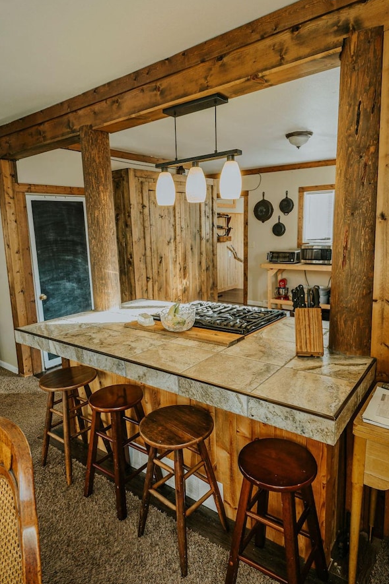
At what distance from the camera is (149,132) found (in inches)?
157

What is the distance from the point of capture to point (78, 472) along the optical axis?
2.48 metres

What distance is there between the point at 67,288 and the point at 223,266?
5177 millimetres

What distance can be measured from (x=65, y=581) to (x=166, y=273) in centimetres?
373

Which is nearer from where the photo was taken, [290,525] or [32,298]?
[290,525]

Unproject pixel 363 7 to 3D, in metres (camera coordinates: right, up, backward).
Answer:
(0.74, 1.24, -1.60)

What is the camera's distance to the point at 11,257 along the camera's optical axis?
4.01m

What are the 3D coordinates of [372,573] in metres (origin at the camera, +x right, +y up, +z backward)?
(0.82, -1.29, -1.66)

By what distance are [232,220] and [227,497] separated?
7.85 meters

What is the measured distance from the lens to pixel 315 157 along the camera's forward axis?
19.4 ft

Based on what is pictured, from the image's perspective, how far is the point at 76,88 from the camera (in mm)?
2766

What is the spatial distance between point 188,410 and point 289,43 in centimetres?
192

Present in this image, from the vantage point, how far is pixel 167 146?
476 centimetres

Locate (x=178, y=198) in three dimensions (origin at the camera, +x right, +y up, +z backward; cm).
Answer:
(-22, 129, -504)

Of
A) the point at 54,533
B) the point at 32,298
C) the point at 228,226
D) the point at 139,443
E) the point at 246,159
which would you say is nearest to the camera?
the point at 54,533

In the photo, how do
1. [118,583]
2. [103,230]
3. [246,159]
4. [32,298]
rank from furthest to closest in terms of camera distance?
[246,159] > [32,298] > [103,230] > [118,583]

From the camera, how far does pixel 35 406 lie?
3.47m

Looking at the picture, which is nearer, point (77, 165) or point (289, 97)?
point (289, 97)

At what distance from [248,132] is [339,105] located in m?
2.68

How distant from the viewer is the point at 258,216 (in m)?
6.96

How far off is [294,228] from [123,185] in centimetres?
341

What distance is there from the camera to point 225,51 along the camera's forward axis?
2.04 m

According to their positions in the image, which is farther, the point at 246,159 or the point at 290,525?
the point at 246,159
